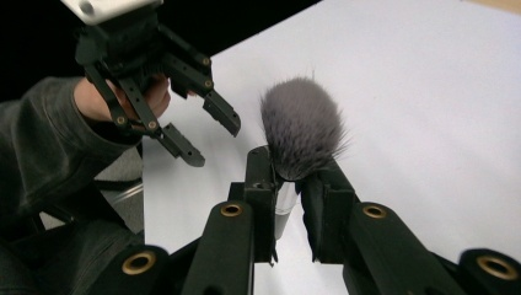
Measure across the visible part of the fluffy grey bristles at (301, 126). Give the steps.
Actual size ≈ 2.4 cm
Edges: (266, 138), (339, 115)
Apparent size = √((339 − 266)² + (138 − 115)²) = 77 px
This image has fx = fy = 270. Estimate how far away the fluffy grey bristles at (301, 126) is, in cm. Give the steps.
Depth = focal length × actual size / apparent size = 270 × 2.4 / 77 = 8.4 cm
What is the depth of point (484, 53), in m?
0.295
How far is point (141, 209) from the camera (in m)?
1.213
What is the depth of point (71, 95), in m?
0.275
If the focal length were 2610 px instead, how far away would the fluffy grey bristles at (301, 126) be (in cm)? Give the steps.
Depth = focal length × actual size / apparent size = 2610 × 2.4 / 77 = 81.4 cm
